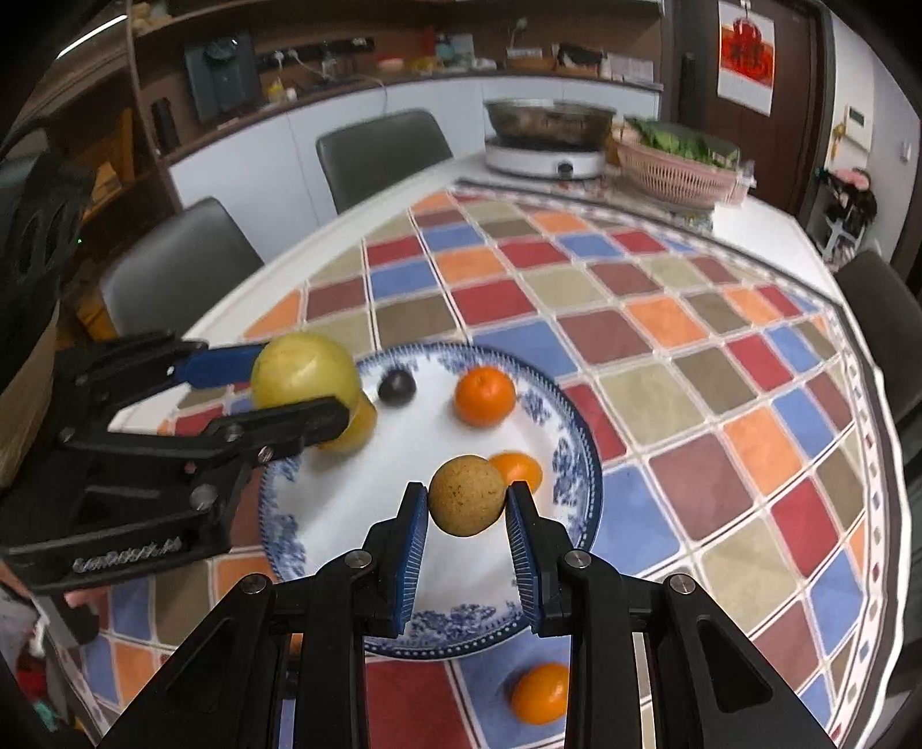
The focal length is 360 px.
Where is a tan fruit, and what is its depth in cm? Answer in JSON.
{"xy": [465, 490], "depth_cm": 11.3}
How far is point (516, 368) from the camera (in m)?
0.252
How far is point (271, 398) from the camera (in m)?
0.125
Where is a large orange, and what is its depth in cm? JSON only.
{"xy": [517, 466], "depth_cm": 18.5}
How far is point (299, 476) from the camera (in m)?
0.215
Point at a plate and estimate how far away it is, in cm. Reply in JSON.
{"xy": [321, 503], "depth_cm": 20.6}
